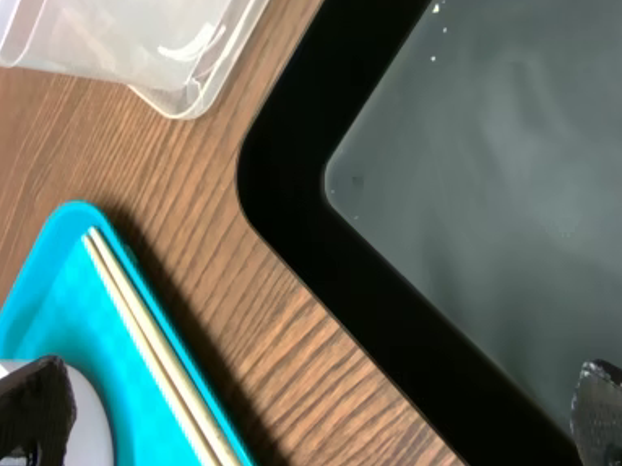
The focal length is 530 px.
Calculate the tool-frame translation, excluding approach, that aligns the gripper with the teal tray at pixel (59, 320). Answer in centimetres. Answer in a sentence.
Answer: It's 16.7 centimetres to the left and 14.0 centimetres down.
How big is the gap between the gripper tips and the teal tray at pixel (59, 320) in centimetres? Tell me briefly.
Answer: Around 29.4 centimetres, I'd say.
